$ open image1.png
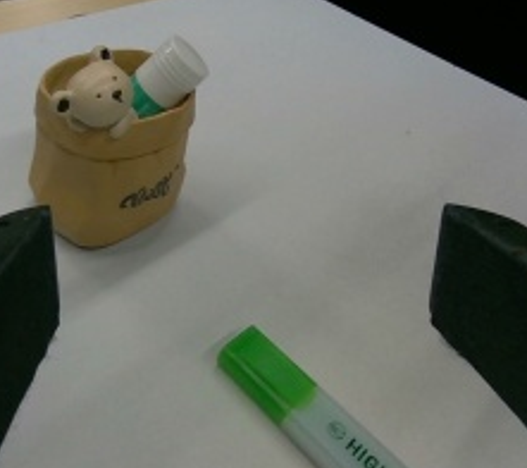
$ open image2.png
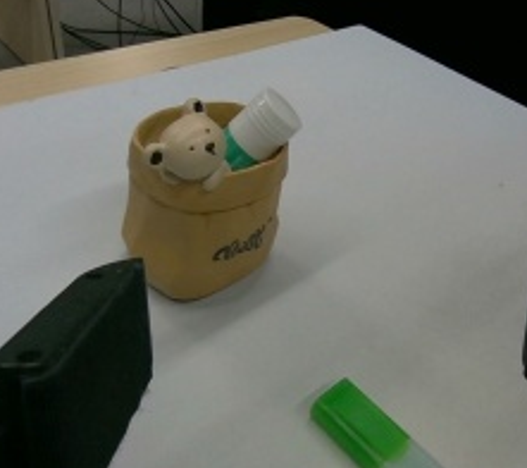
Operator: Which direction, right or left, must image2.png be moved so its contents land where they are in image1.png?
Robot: left
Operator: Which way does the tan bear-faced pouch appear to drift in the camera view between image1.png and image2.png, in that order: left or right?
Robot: right
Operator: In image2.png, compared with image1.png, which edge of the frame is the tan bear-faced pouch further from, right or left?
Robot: left
